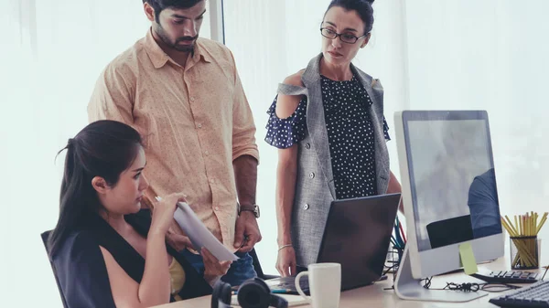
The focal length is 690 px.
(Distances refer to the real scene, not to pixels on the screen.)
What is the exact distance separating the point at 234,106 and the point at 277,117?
0.17m

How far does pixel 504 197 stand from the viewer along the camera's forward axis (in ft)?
11.1

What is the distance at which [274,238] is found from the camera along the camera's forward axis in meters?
4.29

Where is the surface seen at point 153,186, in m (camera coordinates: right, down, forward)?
(-0.38, 0.10, 2.19)

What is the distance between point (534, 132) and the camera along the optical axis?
10.9ft

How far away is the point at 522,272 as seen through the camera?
1.90 meters

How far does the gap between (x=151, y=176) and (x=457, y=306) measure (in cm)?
109

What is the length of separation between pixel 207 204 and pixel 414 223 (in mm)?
941

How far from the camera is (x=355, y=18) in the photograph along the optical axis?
243cm

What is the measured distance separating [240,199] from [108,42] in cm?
169

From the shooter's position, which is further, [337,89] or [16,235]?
[16,235]

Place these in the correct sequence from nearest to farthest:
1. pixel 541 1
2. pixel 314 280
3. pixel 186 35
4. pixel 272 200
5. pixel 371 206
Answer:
pixel 314 280 < pixel 371 206 < pixel 186 35 < pixel 541 1 < pixel 272 200

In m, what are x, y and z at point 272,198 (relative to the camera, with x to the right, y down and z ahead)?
(-0.01, 0.28, 4.30)

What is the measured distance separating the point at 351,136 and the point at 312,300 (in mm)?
1025

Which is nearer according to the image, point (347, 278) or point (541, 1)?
point (347, 278)

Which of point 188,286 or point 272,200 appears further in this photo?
point 272,200

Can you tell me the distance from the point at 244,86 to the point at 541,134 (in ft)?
6.12

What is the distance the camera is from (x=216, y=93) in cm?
238

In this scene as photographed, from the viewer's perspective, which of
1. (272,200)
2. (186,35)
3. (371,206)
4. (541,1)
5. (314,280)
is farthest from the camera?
(272,200)

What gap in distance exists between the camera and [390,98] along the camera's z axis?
3715 mm

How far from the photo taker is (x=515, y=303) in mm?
1439

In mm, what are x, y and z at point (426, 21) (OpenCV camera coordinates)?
(799, -695, 3613)

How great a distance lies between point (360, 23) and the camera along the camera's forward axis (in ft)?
8.03
